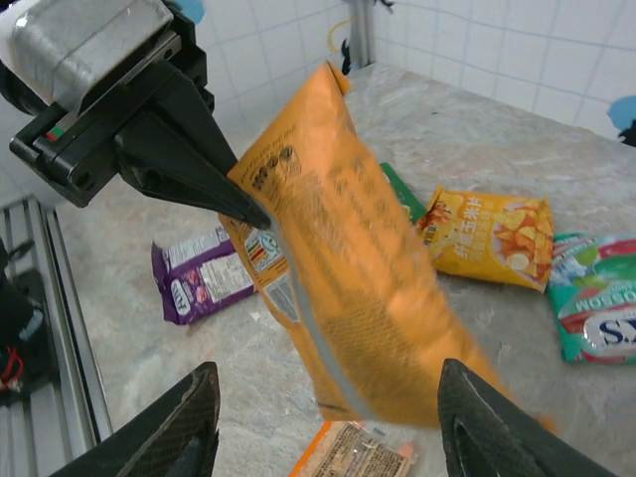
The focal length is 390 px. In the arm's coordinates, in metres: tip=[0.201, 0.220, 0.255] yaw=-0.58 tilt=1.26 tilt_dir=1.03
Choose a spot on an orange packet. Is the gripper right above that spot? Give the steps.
Orange packet: pixel (491, 238)
Spot straight below the gripper: below the image
Gap right in the image ≈ 0.147 m
Gap up in the image ≈ 0.260 m
Image right, in the arm's axes = (cos(yaw), sin(yaw)) = (cos(-0.58), sin(-0.58)) = (0.836, -0.548)
Image up, in the arm's axes = (-sin(yaw), cos(yaw)) = (0.548, 0.836)
Move = gap right × image right + gap up × image up = 0.147 × (0.836, -0.548) + 0.260 × (0.548, 0.836) = (0.265, 0.137) m
New position = tip + move = (0.201, 0.220) + (0.265, 0.137) = (0.466, 0.357) m
Distance to move = √(0.265² + 0.137²) = 0.298 m
Lined up (within 0.02 m)? 0.298 ≥ 0.02, so no
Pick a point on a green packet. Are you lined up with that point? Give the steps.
Green packet: pixel (592, 275)
Spot straight below the gripper: below the image
Gap right in the image ≈ 0.217 m
Gap up in the image ≈ 0.191 m
Image right, in the arm's axes = (cos(yaw), sin(yaw)) = (cos(-0.58), sin(-0.58)) = (0.836, -0.548)
Image up, in the arm's axes = (-sin(yaw), cos(yaw)) = (0.548, 0.836)
Move = gap right × image right + gap up × image up = 0.217 × (0.836, -0.548) + 0.191 × (0.548, 0.836) = (0.286, 0.041) m
New position = tip + move = (0.201, 0.220) + (0.286, 0.041) = (0.487, 0.261) m
Distance to move = √(0.286² + 0.041²) = 0.289 m
Lined up (within 0.02 m)? 0.289 ≥ 0.02, so no
